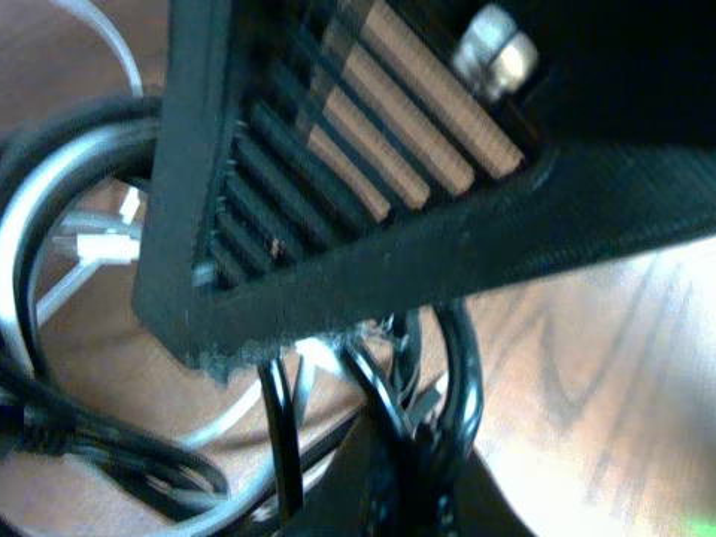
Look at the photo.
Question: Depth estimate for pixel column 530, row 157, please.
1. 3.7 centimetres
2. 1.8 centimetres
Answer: 1. 3.7 centimetres

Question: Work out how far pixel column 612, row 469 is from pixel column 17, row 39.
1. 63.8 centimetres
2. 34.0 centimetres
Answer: 2. 34.0 centimetres

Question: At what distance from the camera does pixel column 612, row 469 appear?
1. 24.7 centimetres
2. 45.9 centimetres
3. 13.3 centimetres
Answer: 1. 24.7 centimetres

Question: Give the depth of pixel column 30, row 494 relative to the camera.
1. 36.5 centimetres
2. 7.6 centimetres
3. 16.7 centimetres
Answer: 3. 16.7 centimetres

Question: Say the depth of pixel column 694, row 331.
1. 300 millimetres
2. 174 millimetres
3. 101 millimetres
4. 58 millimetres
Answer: 1. 300 millimetres

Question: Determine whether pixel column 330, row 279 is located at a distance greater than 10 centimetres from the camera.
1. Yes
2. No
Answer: 2. No

